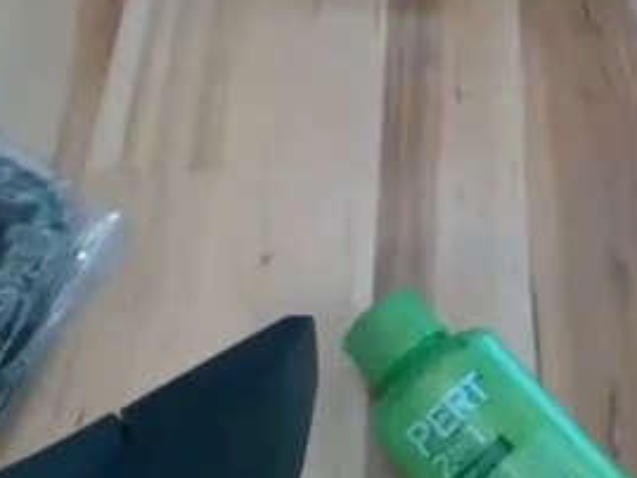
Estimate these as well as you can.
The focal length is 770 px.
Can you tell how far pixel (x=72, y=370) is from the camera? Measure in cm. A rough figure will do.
22 centimeters.

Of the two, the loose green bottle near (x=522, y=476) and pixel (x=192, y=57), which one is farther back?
Pixel (x=192, y=57).

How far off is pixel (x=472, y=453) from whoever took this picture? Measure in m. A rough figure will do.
0.17 meters.

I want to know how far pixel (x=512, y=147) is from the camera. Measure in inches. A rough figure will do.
9 inches.

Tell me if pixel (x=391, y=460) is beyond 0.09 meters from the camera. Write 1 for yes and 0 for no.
1

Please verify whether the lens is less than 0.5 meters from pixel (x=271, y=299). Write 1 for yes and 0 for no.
1

